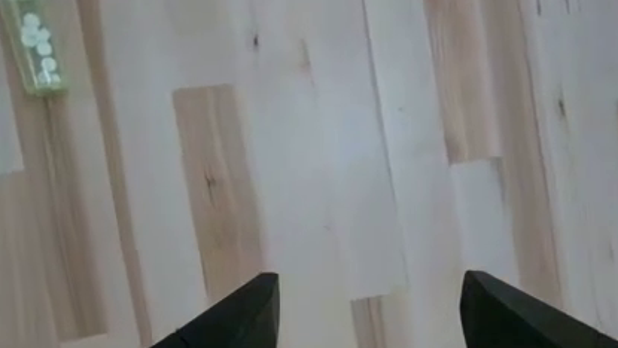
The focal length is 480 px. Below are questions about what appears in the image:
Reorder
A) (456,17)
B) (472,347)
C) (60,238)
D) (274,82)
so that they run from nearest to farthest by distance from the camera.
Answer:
(472,347) → (60,238) → (274,82) → (456,17)

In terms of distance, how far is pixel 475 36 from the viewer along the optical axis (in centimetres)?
35.0

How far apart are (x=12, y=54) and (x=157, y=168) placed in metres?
0.100

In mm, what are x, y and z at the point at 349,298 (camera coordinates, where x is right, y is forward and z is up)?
(27, 318, -83)

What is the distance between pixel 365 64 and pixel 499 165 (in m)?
0.122

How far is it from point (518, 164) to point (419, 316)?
13.4 cm

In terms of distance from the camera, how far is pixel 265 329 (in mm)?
88

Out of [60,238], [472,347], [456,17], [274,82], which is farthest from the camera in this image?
[456,17]

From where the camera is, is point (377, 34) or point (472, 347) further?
point (377, 34)

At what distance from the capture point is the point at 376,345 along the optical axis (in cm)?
32.0

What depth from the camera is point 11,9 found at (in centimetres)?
27.4

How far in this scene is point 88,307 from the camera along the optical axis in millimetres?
283

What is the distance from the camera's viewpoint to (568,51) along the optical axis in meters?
0.366

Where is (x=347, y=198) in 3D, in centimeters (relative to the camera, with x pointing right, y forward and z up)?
(2.6, 32.1, -1.7)

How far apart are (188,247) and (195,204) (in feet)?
0.088

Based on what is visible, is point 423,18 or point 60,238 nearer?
point 60,238

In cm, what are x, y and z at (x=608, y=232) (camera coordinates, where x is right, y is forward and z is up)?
(23.5, 36.7, -4.6)

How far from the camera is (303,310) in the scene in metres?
0.310

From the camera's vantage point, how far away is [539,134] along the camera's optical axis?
35.7cm

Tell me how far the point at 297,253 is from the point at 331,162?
0.064 m

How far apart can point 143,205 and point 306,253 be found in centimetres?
10.4

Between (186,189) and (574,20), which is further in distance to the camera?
(574,20)

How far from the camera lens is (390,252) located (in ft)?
1.069
